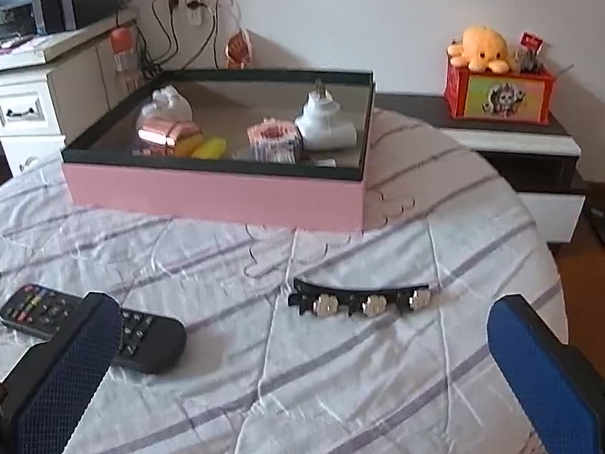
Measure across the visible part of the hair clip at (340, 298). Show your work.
True span ≈ 9.1 cm
Endpoints: (289, 296), (428, 303)
Apparent span = √((428 − 289)² + (303 − 296)²) = 139 px
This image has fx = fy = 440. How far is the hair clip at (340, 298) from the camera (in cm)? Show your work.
Depth = focal length × true span / apparent span = 440 × 9.1 / 139 = 28.8 cm
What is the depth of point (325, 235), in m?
0.348
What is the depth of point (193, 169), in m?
0.348
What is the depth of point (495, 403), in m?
0.201
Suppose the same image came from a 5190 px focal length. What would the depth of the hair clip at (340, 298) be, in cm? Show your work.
Depth = focal length × true span / apparent span = 5190 × 9.1 / 139 = 339.8 cm
